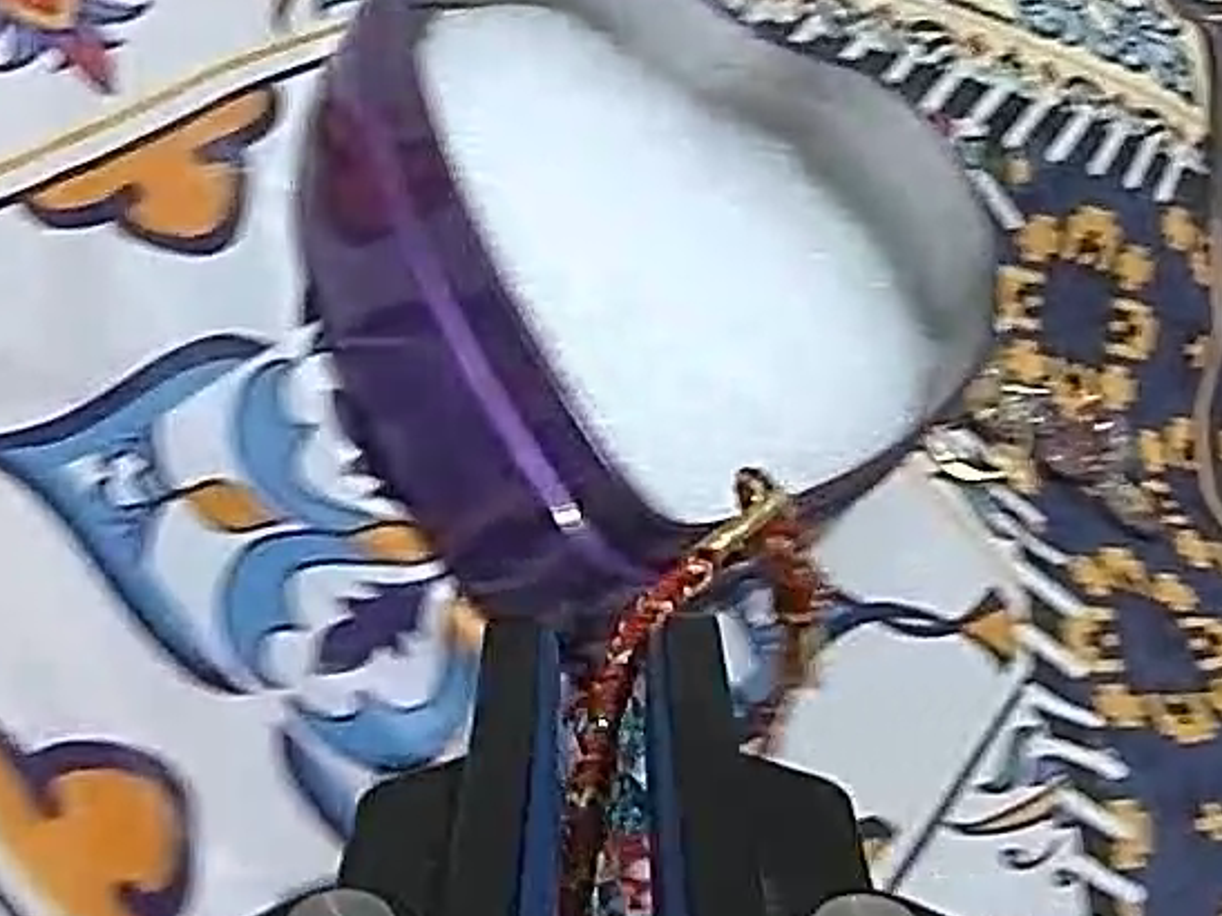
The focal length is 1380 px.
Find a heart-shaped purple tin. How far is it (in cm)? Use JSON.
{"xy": [514, 416], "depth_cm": 14.8}
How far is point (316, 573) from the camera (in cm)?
15.6
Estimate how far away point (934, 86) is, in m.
0.243
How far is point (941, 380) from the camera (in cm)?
18.1
